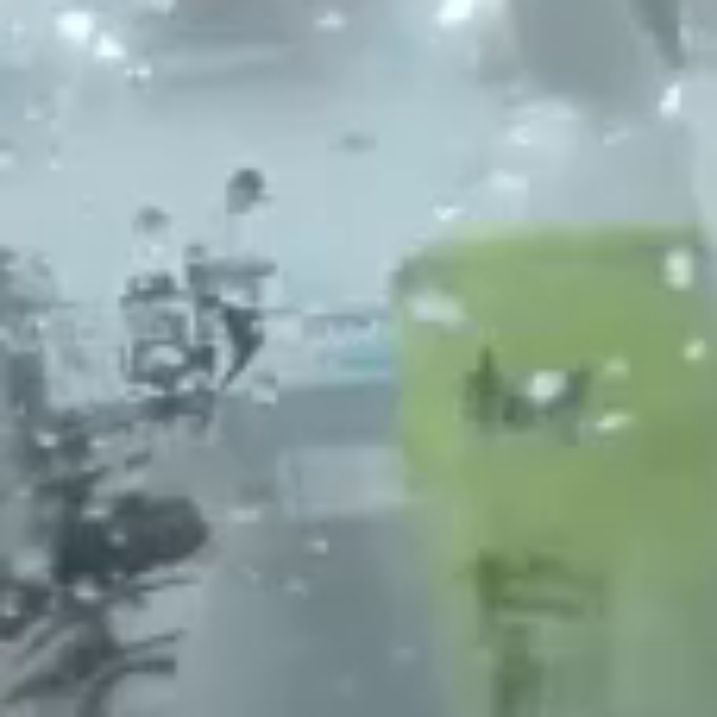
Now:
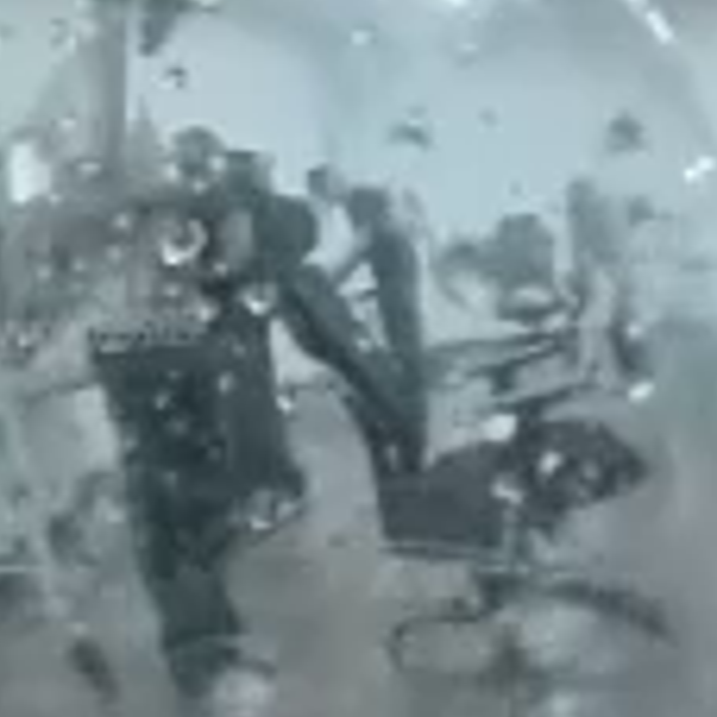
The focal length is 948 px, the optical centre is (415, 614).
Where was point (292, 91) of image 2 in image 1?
moved
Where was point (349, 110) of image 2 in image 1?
moved
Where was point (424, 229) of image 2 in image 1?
moved
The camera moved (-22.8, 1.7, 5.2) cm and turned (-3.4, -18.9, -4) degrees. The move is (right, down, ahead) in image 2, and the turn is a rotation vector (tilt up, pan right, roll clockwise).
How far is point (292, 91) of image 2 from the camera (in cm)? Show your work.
Same point in image 1: it moved, so can't triangulate
Depth ~ 5.2 cm
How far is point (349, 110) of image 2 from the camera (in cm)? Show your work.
Same point in image 1: it moved, so can't triangulate
Depth ~ 5.2 cm
